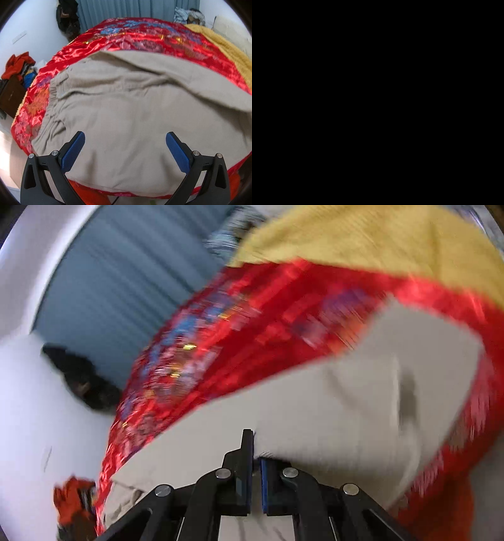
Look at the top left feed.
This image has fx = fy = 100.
The beige cotton pants at x=126, y=110 to the shiny red floral satin bedcover at x=141, y=36, how far?
A) 15.5 inches B) 8.2 inches
A
how about the shiny red floral satin bedcover at x=141, y=36, is it farther than 8 inches from the camera
A) No B) Yes
B
Okay, pixel x=163, y=148 versus pixel x=82, y=101: which one's closer to the camera?
A) pixel x=163, y=148 B) pixel x=82, y=101
A
Roughly how far is pixel x=62, y=84 from pixel x=91, y=179 in the actual scene?
A) 23.1 inches B) 14.2 inches C) 8.7 inches D) 5.3 inches
C
Pixel x=136, y=160 to pixel x=163, y=148, how far?
A) 1.7 inches B) 1.0 inches
A
Who's farther from the camera here, pixel x=74, y=40 or the beige cotton pants at x=126, y=110?
A) pixel x=74, y=40 B) the beige cotton pants at x=126, y=110
A
